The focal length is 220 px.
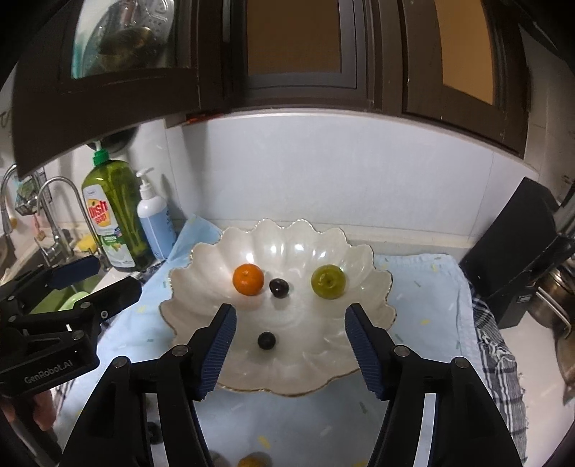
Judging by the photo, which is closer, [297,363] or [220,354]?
[220,354]

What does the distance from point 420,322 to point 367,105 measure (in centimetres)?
40.0

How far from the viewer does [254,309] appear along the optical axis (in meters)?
0.298

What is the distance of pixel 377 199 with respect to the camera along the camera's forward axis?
343mm

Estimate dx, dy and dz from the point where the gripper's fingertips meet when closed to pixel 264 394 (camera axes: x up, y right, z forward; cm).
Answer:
(-12.4, -2.9, 7.2)

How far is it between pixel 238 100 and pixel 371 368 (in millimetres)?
477

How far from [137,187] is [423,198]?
1.704ft

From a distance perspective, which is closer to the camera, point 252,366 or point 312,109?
point 252,366

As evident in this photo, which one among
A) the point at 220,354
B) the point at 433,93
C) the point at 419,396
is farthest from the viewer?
the point at 433,93

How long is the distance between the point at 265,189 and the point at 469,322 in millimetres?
401

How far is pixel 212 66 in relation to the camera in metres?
0.251

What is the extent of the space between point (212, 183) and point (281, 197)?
0.415ft

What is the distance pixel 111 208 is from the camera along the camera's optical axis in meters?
0.285

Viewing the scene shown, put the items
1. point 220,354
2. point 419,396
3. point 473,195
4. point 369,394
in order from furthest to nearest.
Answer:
point 473,195
point 369,394
point 220,354
point 419,396

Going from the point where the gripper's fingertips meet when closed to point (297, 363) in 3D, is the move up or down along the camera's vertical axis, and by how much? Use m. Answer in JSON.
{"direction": "down", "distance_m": 0.094}

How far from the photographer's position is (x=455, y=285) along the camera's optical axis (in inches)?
11.35

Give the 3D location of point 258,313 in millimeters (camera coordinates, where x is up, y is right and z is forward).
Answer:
(-91, -44, 292)

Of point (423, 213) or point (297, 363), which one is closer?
point (297, 363)

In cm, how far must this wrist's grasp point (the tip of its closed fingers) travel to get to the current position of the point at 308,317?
16.8

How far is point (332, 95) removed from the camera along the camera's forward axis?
0.367m

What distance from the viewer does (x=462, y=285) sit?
28.3cm

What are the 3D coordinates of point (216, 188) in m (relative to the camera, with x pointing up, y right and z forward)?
(0.103, -0.131, 0.368)

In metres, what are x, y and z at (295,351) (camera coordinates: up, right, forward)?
(-0.123, 0.006, 0.241)

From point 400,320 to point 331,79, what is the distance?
18.04 inches

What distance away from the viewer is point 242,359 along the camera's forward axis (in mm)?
227

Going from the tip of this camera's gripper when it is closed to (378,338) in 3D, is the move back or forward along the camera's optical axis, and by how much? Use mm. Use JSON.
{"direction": "back", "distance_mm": 45}

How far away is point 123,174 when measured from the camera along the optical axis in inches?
11.51
